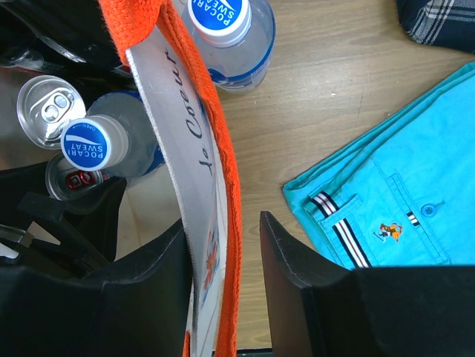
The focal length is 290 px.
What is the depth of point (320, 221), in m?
0.329
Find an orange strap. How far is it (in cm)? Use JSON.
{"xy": [130, 18], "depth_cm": 9.6}
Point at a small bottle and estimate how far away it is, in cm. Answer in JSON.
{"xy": [113, 140], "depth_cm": 15.9}
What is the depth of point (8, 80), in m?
0.237
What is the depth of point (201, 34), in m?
0.147
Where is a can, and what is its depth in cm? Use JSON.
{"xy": [48, 103], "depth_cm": 21.3}
